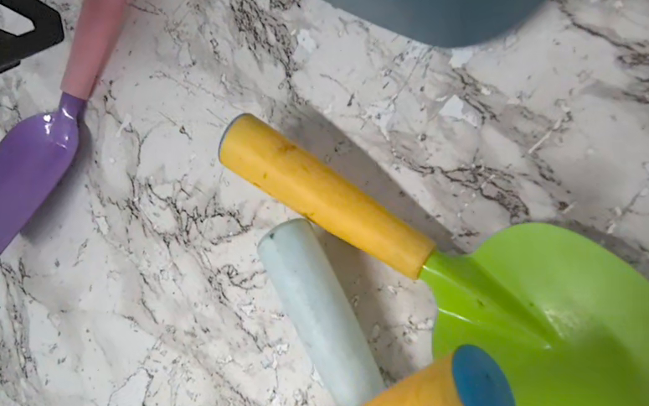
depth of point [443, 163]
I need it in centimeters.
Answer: 24.6
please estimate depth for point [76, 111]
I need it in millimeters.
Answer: 345
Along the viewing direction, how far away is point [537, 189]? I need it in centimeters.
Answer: 22.8
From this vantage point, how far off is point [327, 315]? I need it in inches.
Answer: 8.7
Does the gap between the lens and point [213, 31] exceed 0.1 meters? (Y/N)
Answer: Y
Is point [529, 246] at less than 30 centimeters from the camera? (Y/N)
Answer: Y
